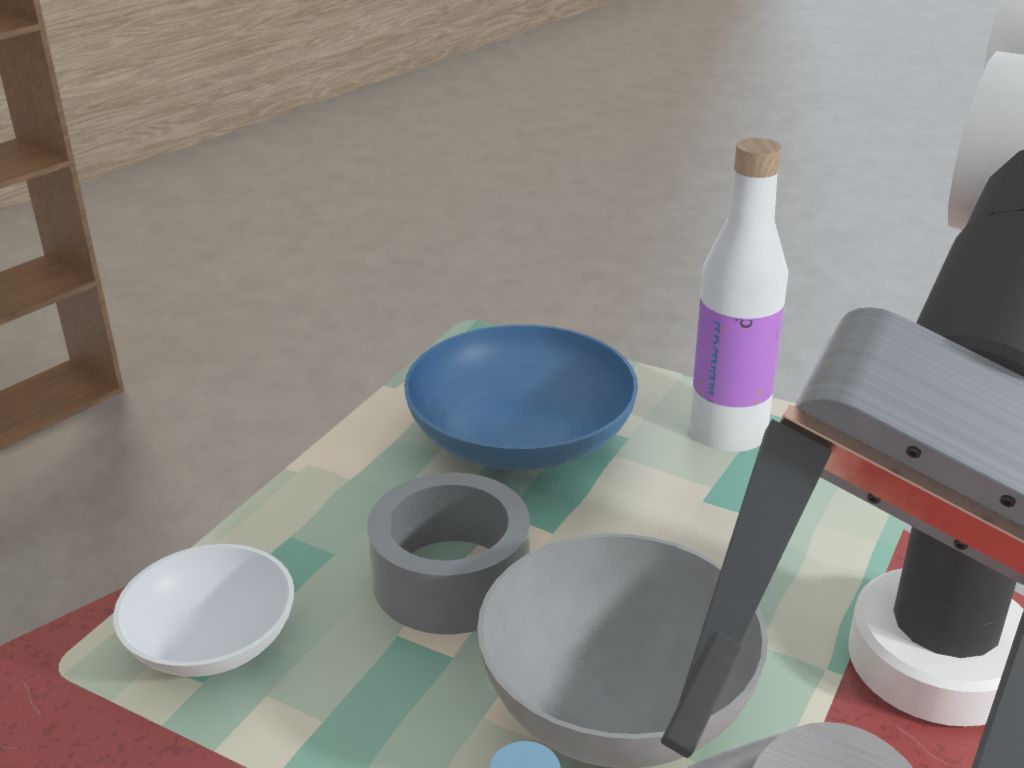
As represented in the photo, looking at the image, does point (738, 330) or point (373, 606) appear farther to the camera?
point (738, 330)

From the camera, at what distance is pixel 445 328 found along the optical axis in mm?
2369

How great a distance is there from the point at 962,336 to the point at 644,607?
341mm

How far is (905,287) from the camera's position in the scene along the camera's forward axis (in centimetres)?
250.3

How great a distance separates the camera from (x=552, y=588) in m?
0.71

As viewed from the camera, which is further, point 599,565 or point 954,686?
point 599,565

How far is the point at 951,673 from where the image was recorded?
0.65 m

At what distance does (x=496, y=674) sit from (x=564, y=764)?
73mm

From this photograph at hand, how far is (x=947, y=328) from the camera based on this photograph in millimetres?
423

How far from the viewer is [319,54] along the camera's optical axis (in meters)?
3.50

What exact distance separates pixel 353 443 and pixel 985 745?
1.983ft

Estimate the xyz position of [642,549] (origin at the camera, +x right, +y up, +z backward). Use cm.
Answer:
(7.8, -10.0, -70.6)

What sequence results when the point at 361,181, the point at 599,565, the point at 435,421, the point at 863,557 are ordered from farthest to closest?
the point at 361,181 → the point at 435,421 → the point at 863,557 → the point at 599,565

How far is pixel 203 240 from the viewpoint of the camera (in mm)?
2731

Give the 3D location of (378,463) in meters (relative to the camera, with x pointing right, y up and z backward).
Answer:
(-0.100, -0.059, -0.878)

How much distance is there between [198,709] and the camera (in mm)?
676

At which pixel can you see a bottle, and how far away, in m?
(741, 309), 0.823 m

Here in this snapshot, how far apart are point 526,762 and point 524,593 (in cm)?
19.8
